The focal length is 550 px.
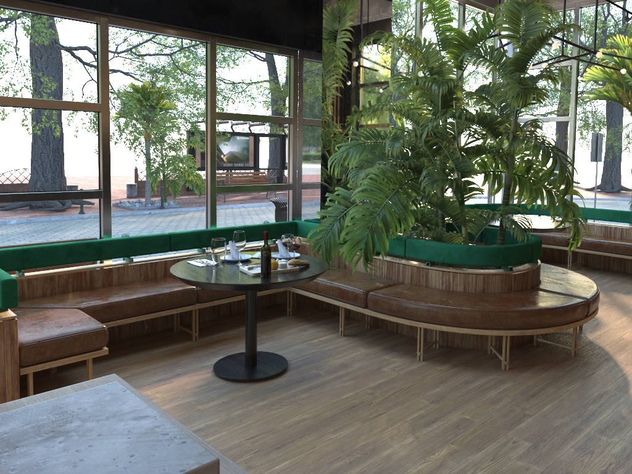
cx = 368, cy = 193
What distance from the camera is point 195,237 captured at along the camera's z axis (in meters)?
4.91

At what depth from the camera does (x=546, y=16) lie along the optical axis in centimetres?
466

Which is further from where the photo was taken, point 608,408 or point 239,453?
point 608,408

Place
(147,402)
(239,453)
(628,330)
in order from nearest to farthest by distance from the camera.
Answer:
1. (147,402)
2. (239,453)
3. (628,330)

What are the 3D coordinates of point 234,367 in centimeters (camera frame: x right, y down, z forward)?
(-95, 125, 391)

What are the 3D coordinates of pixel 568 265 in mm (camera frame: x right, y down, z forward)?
(2775, 1006, 7603)

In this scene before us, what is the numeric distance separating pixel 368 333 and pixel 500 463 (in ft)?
6.86

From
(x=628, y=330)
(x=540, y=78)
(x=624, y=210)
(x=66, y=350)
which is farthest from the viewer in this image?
(x=624, y=210)

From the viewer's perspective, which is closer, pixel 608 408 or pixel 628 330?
pixel 608 408

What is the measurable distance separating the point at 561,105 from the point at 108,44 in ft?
20.5

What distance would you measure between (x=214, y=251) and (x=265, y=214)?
76.7 inches

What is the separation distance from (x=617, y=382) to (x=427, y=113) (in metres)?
2.81

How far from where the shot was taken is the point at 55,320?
3.48m

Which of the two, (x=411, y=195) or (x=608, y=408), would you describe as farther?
(x=411, y=195)

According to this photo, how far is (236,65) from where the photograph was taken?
5.31 m

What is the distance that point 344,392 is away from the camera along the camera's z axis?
359cm

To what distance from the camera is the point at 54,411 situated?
0.78 meters

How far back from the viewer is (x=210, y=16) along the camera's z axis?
4933 mm

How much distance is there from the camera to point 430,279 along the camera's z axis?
456 cm

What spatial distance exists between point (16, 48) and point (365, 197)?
286cm

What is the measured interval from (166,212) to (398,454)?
10.1ft

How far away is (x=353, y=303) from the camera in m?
4.47

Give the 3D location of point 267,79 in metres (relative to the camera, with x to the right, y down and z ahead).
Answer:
(-1.03, -1.16, 5.59)
